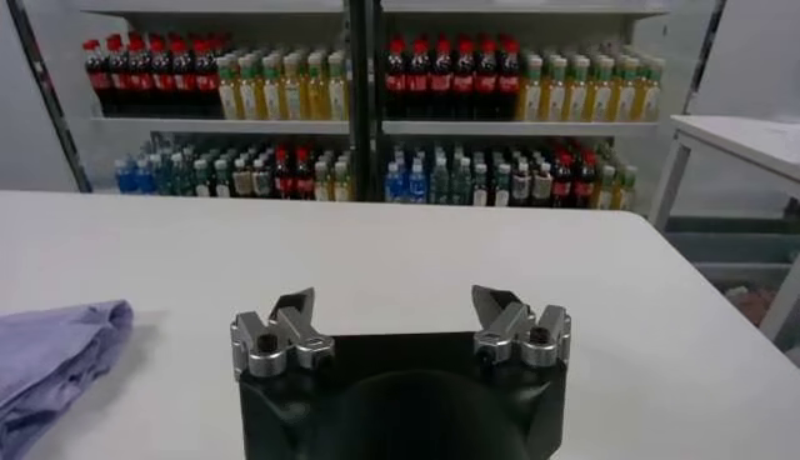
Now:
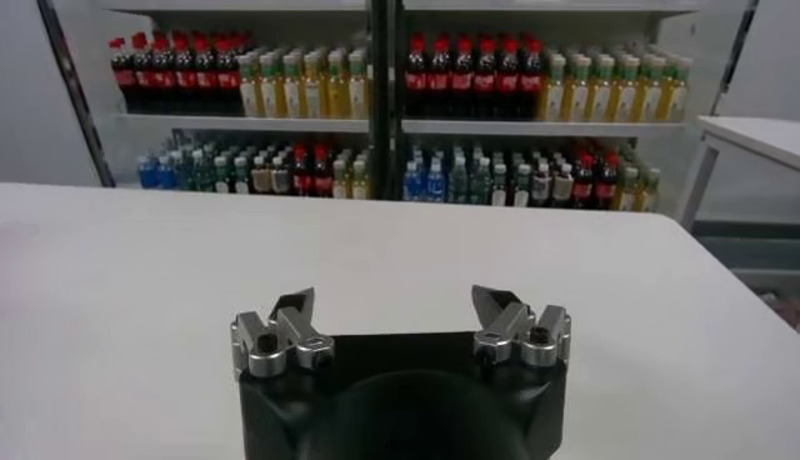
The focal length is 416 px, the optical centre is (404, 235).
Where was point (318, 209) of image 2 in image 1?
[295, 212]
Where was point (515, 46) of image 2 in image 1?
[493, 48]
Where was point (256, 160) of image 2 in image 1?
[237, 163]
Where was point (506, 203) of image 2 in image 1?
[488, 202]
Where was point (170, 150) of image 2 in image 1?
[149, 154]
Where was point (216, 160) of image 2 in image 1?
[196, 163]
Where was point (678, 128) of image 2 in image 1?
[652, 126]
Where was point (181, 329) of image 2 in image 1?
[155, 334]
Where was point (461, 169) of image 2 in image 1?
[443, 169]
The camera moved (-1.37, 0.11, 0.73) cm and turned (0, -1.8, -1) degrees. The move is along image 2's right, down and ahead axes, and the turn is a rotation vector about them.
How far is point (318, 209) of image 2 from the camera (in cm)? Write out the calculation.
Same point in image 1: (295, 212)
Lens distortion: small
Without the rotation = (295, 212) rotated by (0, 1.8, 1) degrees = (309, 210)
Disparity in x = 309 − 318 = -9 px, too small to triangulate
Depth ≈ 58.4 cm
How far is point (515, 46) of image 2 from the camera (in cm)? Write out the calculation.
Same point in image 1: (493, 48)
Lens distortion: small
Without the rotation = (493, 48) rotated by (0, 1.8, 1) degrees = (510, 48)
Disparity in x = 510 − 515 = -5 px, too small to triangulate
Depth ≈ 125.3 cm
